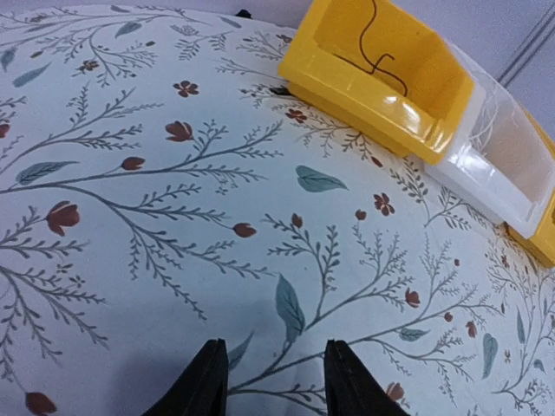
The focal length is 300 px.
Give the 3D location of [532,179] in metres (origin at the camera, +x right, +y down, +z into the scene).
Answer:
(0.227, -0.021, 0.193)

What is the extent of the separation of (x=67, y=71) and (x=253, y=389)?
20.4 cm

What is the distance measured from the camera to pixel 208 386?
0.073 m

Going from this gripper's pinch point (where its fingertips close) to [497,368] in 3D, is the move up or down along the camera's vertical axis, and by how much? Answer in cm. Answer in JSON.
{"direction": "down", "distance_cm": 5.7}

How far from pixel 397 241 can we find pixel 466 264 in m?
0.069

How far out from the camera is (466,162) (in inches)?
6.77

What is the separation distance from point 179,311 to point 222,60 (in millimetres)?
178

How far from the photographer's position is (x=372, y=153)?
20.0 centimetres

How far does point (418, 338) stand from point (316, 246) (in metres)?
0.074

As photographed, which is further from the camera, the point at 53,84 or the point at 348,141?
the point at 348,141

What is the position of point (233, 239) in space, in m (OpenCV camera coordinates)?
(-0.018, 0.015, 0.126)

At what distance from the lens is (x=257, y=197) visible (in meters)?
0.143

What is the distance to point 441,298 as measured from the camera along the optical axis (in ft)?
0.493

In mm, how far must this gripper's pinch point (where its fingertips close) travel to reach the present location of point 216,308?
29

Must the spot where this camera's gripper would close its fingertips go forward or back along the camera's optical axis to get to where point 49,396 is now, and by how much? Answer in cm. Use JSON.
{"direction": "back", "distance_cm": 2.8}

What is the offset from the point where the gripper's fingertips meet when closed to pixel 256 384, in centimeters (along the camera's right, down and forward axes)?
(-0.7, 1.5, 0.2)

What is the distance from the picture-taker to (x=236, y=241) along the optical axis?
0.126m

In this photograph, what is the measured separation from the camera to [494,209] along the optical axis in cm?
18.4

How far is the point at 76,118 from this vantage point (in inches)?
5.09

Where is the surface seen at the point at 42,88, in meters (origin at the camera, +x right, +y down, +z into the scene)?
(-0.140, -0.069, 0.130)

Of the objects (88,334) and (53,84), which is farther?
(53,84)

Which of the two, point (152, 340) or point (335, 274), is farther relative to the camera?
point (335, 274)

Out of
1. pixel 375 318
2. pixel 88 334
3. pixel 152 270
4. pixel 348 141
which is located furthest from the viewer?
pixel 348 141

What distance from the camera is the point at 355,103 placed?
167mm

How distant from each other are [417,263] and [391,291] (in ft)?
0.103

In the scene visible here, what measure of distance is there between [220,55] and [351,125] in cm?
11.2

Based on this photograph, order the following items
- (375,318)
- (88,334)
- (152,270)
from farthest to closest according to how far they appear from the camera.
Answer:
(375,318), (152,270), (88,334)
